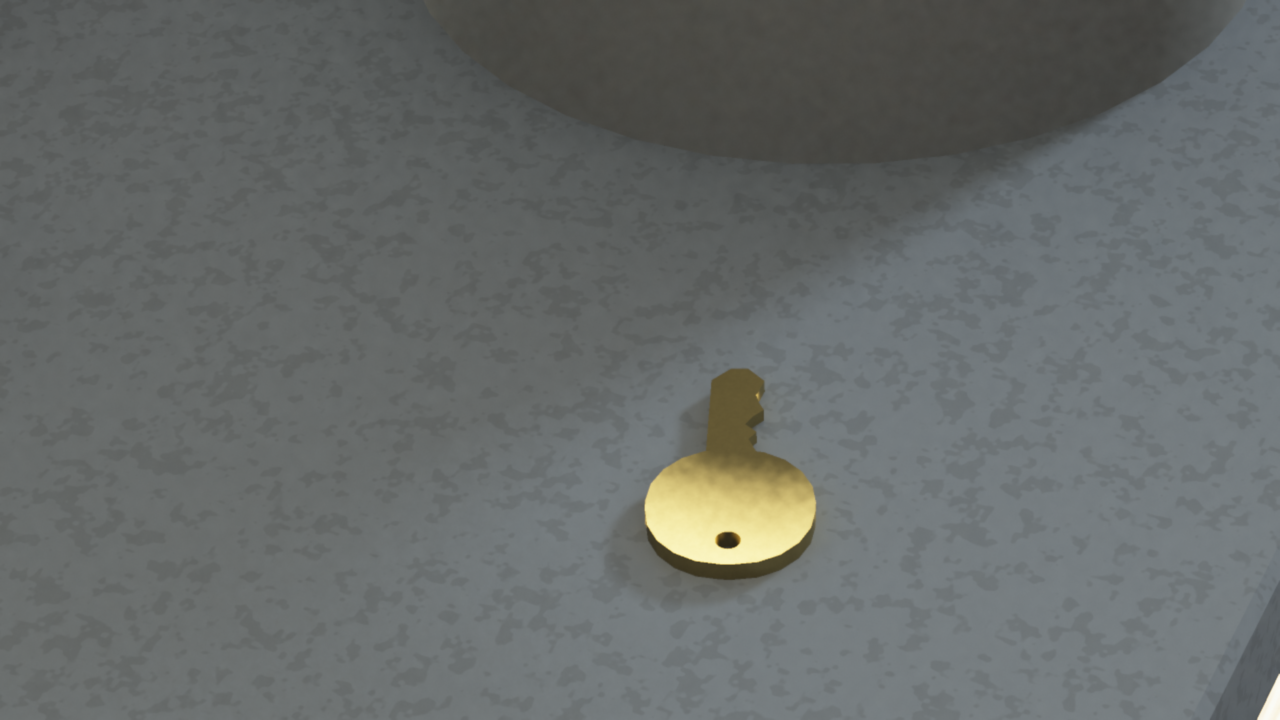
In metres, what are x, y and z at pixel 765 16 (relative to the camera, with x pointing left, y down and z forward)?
(-0.021, -0.058, 0.578)

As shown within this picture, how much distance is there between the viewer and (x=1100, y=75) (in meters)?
0.600

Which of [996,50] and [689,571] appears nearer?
[689,571]

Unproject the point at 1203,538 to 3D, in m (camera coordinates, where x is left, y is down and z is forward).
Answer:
(-0.085, 0.027, 0.521)

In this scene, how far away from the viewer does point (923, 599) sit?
513 mm

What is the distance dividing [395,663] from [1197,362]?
5.54 inches

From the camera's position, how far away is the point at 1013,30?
23.00 inches

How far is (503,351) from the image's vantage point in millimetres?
562

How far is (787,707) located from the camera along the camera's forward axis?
497 mm

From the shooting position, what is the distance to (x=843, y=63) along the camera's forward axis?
1.913ft

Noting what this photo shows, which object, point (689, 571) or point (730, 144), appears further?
point (730, 144)

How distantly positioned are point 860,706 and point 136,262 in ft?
0.526

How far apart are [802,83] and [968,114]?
0.030 meters

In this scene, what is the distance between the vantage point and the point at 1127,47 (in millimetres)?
600

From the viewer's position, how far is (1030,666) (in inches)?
19.75

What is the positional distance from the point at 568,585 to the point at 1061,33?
0.463 feet

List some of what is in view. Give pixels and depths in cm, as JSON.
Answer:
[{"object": "key", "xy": [731, 495], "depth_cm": 52.8}]

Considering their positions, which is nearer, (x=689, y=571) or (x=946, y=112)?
(x=689, y=571)
